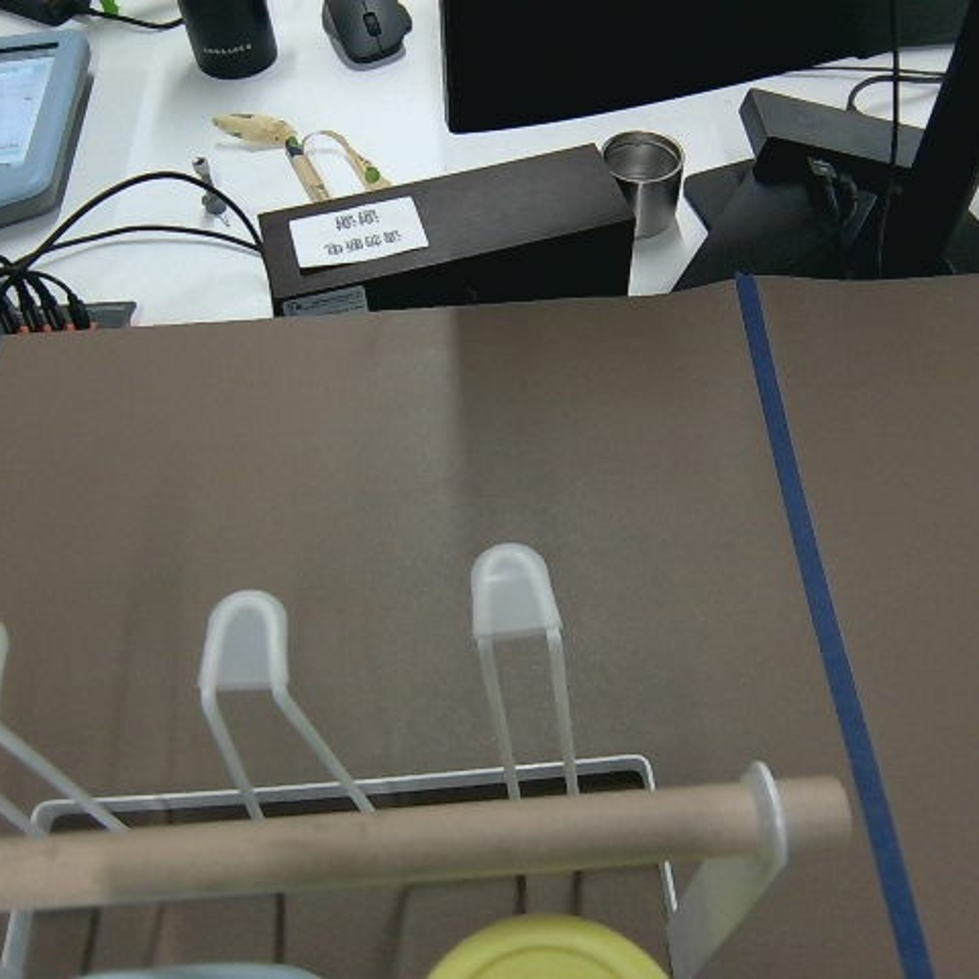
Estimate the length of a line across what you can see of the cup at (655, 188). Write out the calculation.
Physical size ≈ 6.9 cm
Edge pixels: (633, 130), (670, 225)
Size in the image = √((670 - 633)² + (225 - 130)²) = 102 px
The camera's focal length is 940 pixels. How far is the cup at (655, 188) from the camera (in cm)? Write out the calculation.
Depth = focal length · physical size / size in the image = 940 · 6.9 / 102 = 63.6 cm
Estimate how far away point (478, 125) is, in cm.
52.6
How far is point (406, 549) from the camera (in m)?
0.417
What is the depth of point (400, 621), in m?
0.398
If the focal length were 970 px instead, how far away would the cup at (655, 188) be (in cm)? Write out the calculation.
Depth = focal length · physical size / size in the image = 970 · 6.9 / 102 = 65.6 cm
